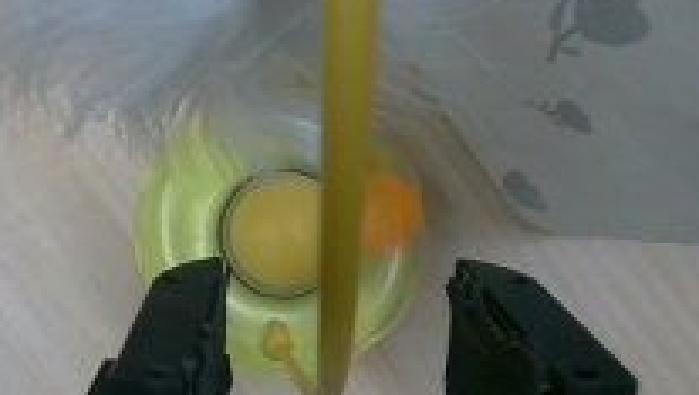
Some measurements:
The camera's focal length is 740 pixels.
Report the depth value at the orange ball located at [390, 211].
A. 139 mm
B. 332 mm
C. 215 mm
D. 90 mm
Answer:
C
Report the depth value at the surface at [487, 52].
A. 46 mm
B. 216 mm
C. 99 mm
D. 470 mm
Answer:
B
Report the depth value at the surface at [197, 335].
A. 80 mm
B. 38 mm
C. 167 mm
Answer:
A
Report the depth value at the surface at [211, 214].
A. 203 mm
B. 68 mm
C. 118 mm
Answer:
A
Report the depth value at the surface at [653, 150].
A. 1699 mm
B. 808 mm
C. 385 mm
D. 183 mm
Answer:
D
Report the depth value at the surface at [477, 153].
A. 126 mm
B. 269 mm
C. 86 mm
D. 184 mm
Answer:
B
